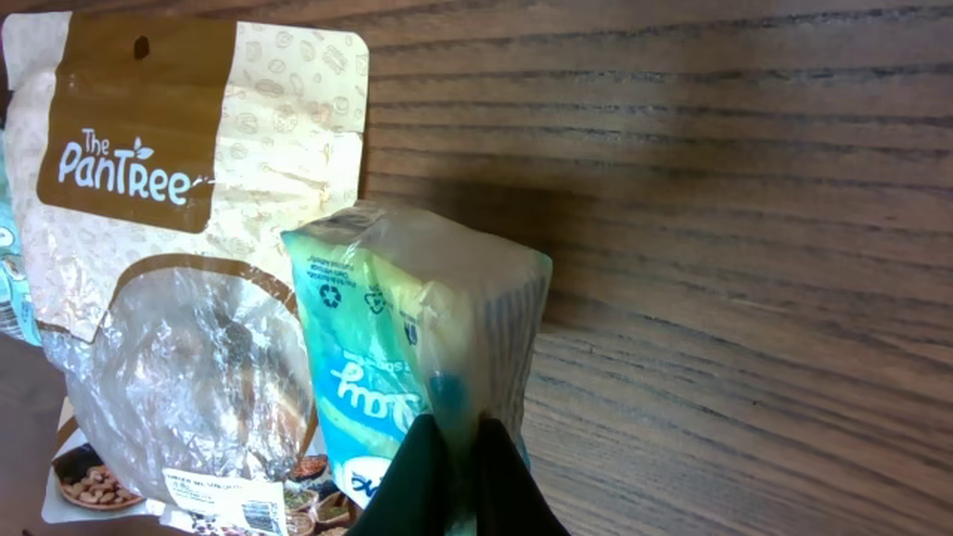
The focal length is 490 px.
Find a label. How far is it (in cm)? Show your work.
Position in the image: (243, 501)
Endpoints: (171, 495), (285, 510)
Apparent size = √((285 - 171)² + (510 - 495)²) = 115 px
True size ≈ 4.9 cm
Depth = focal length × true size / apparent size = 490 × 4.9 / 115 = 20.9 cm
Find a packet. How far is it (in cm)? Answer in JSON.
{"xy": [422, 291], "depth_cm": 8.1}
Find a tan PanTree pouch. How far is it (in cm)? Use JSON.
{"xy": [186, 119], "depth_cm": 14.8}
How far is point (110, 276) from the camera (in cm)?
16.5
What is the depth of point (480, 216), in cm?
14.3
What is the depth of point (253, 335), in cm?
16.9
